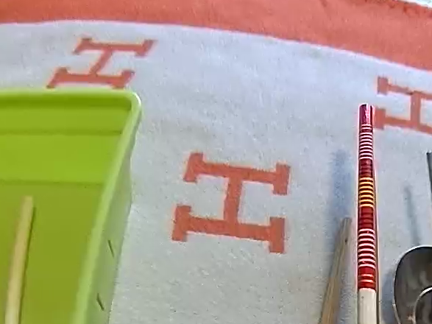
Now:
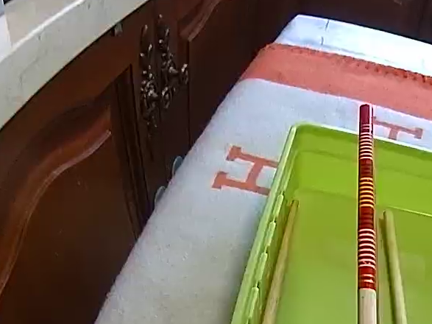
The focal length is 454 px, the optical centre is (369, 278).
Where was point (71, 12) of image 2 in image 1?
out of view
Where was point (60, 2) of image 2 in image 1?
out of view
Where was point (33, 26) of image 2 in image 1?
out of view
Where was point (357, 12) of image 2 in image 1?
out of view
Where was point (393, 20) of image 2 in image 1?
out of view
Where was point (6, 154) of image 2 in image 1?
out of view
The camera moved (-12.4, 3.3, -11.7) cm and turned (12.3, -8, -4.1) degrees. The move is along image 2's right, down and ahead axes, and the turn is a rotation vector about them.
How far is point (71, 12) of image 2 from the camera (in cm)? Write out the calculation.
Same point in image 1: out of view, so can't triangulate
Estimated depth ≈ 21.2 cm
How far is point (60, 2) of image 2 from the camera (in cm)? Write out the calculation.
Same point in image 1: out of view, so can't triangulate
Estimated depth ≈ 21.5 cm
